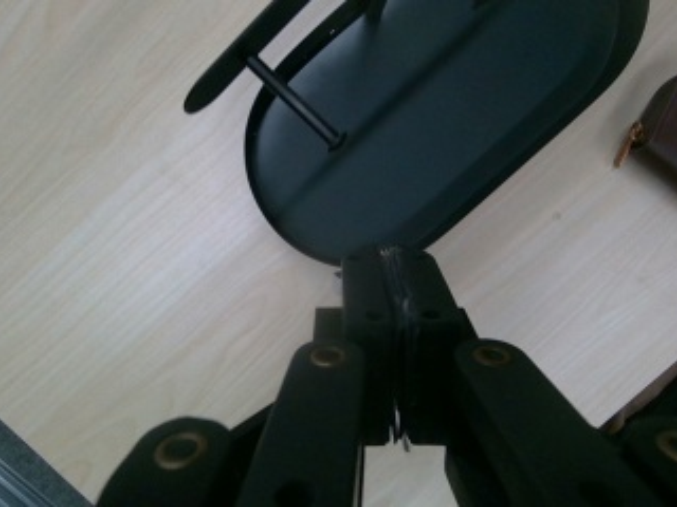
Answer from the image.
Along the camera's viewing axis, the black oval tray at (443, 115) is 12.6 inches out.
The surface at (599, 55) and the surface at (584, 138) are 2.2 inches apart.
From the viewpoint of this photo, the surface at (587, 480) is 1.9 inches away.
